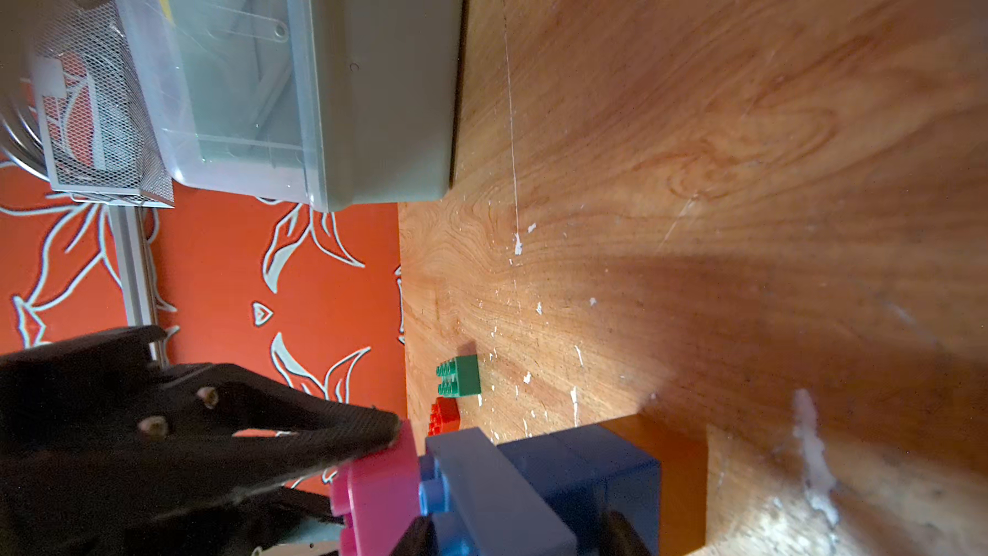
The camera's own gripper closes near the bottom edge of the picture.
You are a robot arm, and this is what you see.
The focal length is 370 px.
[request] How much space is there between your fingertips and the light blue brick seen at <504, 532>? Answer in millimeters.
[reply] 22 mm.
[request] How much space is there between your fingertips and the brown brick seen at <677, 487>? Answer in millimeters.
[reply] 49 mm.
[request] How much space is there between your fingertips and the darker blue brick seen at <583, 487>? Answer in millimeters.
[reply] 20 mm.
